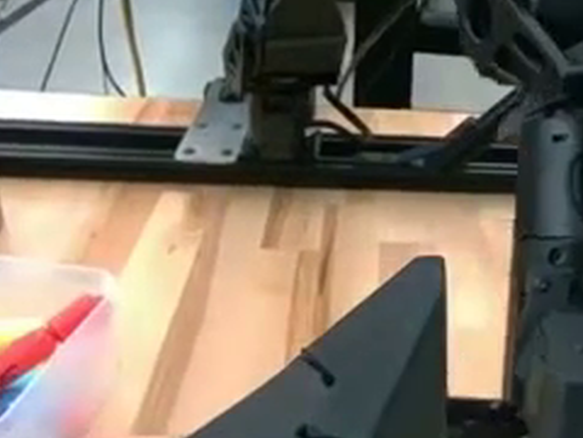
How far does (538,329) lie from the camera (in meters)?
0.259

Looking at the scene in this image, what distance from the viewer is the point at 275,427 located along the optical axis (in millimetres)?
66

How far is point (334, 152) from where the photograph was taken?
2.358 feet

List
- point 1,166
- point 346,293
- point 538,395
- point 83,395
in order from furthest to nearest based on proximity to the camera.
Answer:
point 1,166
point 346,293
point 83,395
point 538,395

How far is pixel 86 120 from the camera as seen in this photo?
77.8 centimetres

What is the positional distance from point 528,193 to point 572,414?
93 mm

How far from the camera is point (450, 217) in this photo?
0.645 m

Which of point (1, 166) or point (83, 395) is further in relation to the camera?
point (1, 166)

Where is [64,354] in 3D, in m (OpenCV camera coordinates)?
(-0.104, 0.063, 0.417)

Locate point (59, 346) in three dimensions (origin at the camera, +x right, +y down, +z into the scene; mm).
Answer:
(-106, 60, 416)

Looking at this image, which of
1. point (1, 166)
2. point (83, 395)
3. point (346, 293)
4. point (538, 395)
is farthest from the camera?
point (1, 166)

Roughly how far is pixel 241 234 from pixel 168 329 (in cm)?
11.7

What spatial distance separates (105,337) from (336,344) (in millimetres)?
393

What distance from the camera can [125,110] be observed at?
801 millimetres

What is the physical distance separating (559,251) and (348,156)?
444 millimetres

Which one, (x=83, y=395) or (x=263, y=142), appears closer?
(x=83, y=395)

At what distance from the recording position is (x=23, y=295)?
0.482 m

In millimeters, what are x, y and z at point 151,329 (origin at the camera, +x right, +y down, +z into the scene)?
(-82, 68, 530)

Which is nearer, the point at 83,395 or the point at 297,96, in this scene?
the point at 83,395

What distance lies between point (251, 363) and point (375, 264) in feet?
0.435

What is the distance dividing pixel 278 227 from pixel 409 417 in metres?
0.557

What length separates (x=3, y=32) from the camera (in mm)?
3352

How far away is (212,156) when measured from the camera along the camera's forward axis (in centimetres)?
69.1
